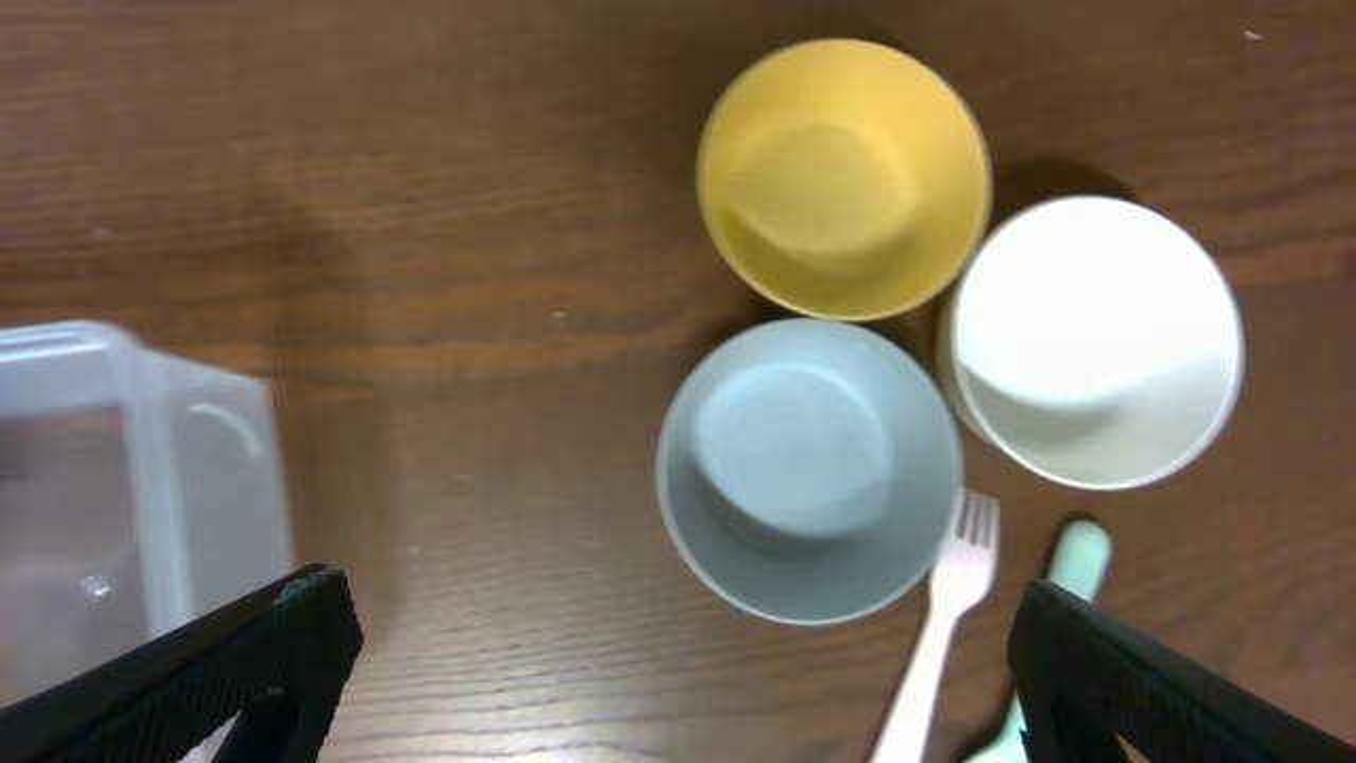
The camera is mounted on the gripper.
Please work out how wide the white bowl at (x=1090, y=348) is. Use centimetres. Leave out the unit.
11.8
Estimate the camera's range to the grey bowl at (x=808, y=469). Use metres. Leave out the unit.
0.315
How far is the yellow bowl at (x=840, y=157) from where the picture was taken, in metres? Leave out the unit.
0.328
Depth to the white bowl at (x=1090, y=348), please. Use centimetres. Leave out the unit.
32.2
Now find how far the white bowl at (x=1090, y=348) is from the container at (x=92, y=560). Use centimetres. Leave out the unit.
46.4
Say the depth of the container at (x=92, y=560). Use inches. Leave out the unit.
11.9
